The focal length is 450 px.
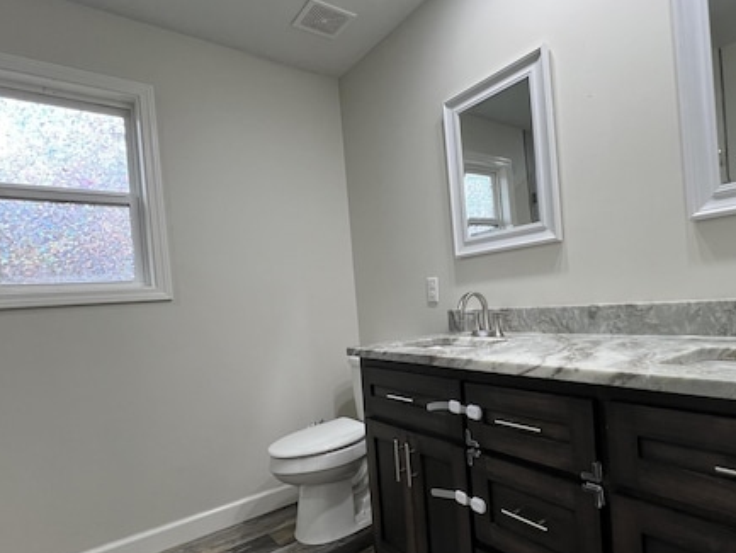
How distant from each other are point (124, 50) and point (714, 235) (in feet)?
8.23

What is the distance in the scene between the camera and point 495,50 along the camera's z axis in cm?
179

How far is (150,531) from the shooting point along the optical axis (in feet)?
6.95

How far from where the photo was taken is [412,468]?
142cm

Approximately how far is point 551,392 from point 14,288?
6.88 feet

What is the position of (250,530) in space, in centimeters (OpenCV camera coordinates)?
(-55, 124, 220)

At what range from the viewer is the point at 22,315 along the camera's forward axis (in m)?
1.99

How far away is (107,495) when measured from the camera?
206cm

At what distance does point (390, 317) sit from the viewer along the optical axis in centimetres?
250

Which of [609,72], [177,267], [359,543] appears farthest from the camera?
[177,267]

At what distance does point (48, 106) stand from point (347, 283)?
61.5 inches

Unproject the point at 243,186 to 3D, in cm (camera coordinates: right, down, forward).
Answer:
(-62, -46, 250)

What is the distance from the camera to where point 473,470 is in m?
1.17

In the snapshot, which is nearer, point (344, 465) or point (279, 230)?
point (344, 465)

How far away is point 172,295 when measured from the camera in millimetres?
2269

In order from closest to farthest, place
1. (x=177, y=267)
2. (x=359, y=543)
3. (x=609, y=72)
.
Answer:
(x=609, y=72), (x=359, y=543), (x=177, y=267)

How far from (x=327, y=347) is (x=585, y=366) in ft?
6.32

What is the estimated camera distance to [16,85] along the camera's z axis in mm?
2118

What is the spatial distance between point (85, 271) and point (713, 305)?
2434 mm

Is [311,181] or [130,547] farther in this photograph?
[311,181]

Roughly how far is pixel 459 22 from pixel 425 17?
26 centimetres

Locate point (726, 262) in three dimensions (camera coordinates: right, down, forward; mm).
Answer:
(990, -38, 1100)

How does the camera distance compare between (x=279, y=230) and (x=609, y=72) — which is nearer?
(x=609, y=72)
